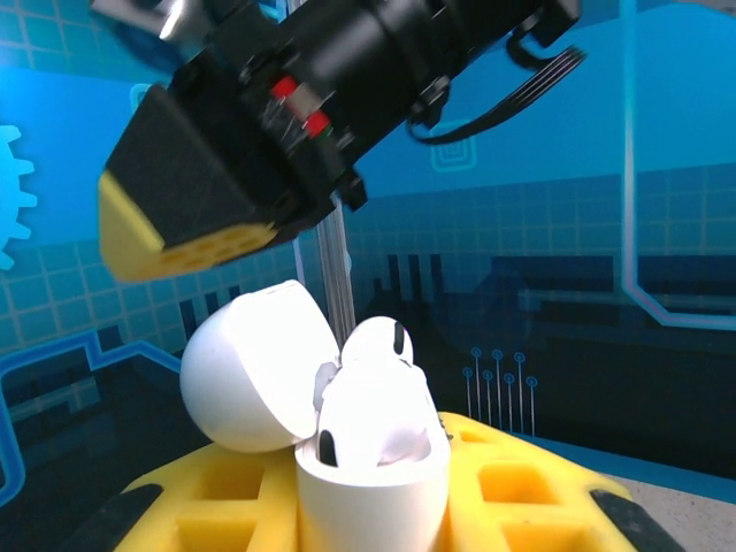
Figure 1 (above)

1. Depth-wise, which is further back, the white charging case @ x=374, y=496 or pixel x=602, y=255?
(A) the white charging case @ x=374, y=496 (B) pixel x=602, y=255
(B)
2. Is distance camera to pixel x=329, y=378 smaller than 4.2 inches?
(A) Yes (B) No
(A)
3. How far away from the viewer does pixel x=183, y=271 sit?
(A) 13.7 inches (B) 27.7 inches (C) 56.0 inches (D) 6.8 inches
(D)
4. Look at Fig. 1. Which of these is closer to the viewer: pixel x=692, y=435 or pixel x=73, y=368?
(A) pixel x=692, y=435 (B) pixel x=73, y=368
(B)
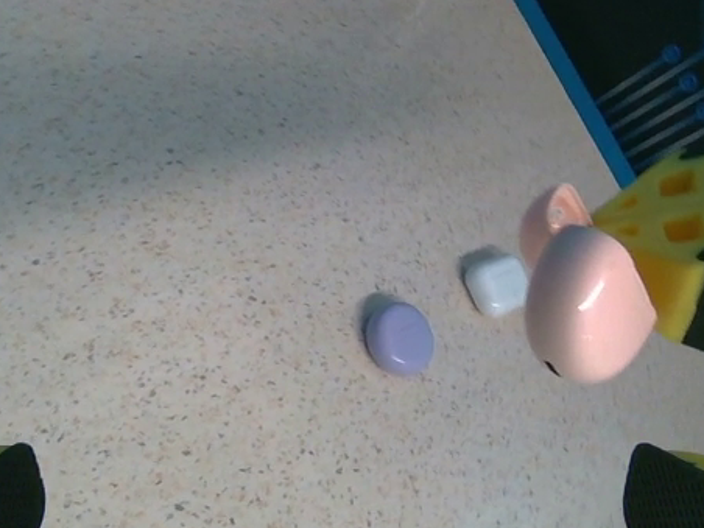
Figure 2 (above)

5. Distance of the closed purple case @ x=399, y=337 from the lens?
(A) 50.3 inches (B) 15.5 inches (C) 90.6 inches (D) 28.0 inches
(B)
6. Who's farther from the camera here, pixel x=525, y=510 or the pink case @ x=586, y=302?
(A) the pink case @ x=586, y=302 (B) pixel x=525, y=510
(B)
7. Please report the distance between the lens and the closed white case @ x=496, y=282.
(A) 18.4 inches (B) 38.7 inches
(A)
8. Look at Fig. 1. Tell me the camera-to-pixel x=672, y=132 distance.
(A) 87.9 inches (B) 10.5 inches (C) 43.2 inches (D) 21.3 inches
(D)
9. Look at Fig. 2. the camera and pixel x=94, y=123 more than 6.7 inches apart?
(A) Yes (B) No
(A)
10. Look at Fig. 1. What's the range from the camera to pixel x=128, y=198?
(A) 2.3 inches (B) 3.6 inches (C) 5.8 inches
(C)
